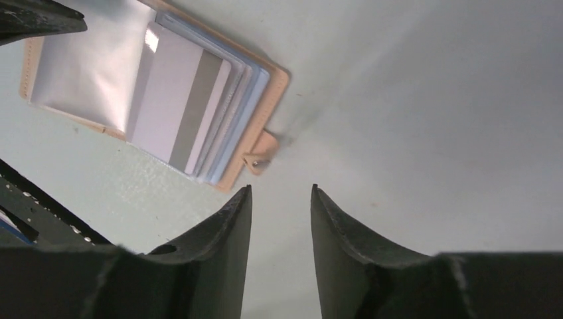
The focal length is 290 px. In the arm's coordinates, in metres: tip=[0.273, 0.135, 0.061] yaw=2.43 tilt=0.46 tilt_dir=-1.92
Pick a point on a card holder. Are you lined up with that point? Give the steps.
Card holder: pixel (259, 145)
Going straight down, the gripper lands at: (295, 149)
Error right in the picture ≈ -0.025 m
Error up in the picture ≈ 0.000 m
Picture right, in the arm's axes = (cos(yaw), sin(yaw)) = (cos(2.43), sin(2.43)) = (-0.757, 0.653)
Picture up, in the arm's axes = (-sin(yaw), cos(yaw)) = (-0.653, -0.757)
Move = error right × picture right + error up × picture up = -0.025 × (-0.757, 0.653) + 0.000 × (-0.653, -0.757) = (0.019, -0.016) m
Goal = tip + move = (0.273, 0.135) + (0.019, -0.016) = (0.292, 0.119) m
Length of the move = √(0.019² + (-0.016)²) = 0.025 m
Lined up (within 0.02 m)? 0.025 ≥ 0.02, so no
